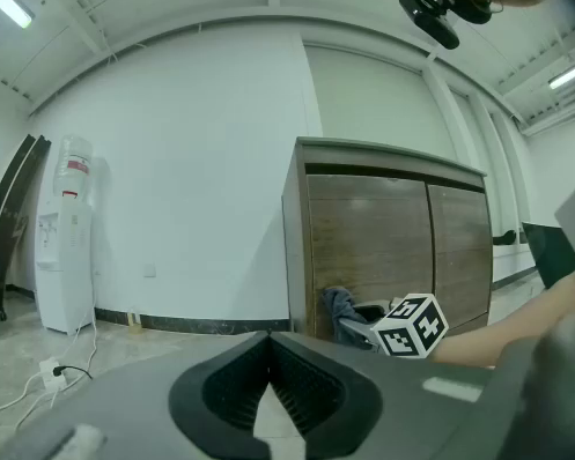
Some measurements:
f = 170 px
<question>I'd like the distance from the camera to the point at column 304, row 308. Use cm. Digits only.</question>
<answer>36.3</answer>
<question>Checking: how far is the point at column 383, row 259 from my camera right now (cm)? Digits only.</question>
<answer>40.0</answer>
<question>How much distance separates the camera from the point at column 323, row 184 (cm)? Digits only.</question>
<answer>39.8</answer>
